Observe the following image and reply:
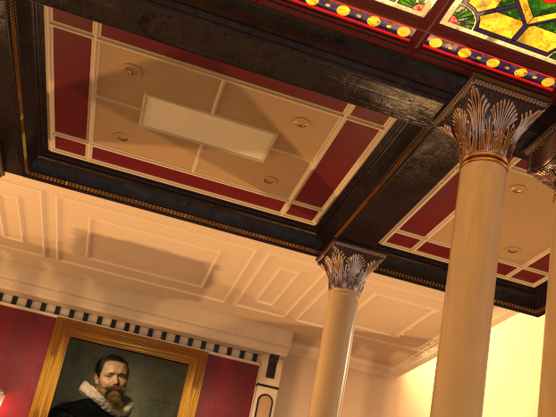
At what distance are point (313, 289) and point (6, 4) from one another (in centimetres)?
631

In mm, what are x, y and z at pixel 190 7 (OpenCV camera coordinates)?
(-650, -1437, 5999)

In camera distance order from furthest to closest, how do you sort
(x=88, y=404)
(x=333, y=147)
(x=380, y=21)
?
(x=88, y=404) > (x=333, y=147) > (x=380, y=21)

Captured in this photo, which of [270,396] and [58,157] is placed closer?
[58,157]

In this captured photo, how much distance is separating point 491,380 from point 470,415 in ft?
33.0

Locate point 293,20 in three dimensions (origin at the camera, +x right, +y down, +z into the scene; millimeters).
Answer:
(103, -1383, 6142)

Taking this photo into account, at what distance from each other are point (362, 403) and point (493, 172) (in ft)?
28.3

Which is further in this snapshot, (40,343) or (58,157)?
(40,343)

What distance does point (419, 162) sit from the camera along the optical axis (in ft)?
23.3

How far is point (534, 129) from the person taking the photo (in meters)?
6.43

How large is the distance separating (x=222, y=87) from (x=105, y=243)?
466 centimetres

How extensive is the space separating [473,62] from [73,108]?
3899mm

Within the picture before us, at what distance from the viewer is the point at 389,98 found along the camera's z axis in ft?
20.9

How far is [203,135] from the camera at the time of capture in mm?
7942

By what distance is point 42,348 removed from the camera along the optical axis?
1237 centimetres

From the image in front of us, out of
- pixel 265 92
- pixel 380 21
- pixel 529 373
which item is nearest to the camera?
pixel 380 21

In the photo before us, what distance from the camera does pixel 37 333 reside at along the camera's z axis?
12.5 meters

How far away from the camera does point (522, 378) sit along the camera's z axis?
14613 mm

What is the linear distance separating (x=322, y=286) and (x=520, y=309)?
285cm

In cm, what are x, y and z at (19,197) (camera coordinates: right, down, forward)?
(-333, -12, 1025)

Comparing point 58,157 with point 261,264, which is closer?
point 58,157

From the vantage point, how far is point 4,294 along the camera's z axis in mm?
12620

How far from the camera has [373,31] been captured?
243 inches
